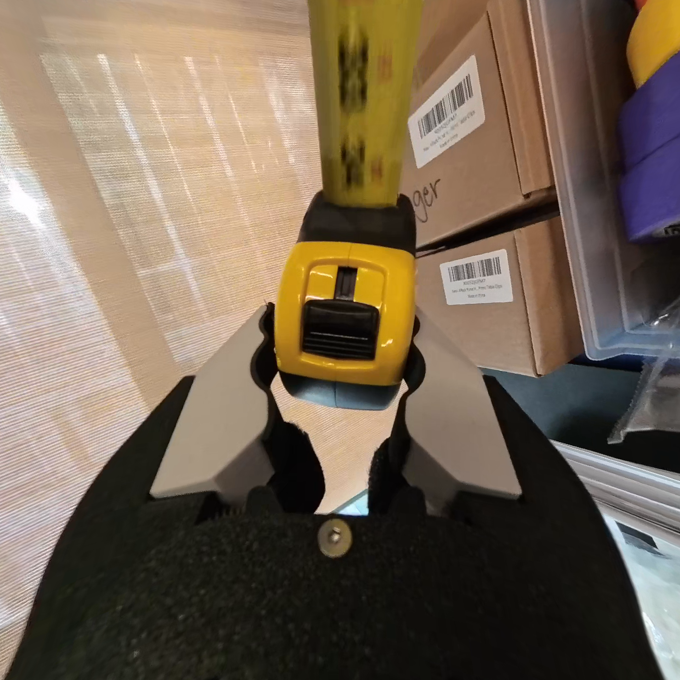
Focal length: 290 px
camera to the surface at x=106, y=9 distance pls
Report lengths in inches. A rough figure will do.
13
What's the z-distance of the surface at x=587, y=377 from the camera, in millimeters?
183
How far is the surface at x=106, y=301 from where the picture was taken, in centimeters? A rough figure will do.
31
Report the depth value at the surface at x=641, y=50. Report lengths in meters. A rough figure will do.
0.11
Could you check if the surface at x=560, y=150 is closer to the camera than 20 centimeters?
yes
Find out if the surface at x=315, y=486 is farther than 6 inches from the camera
no
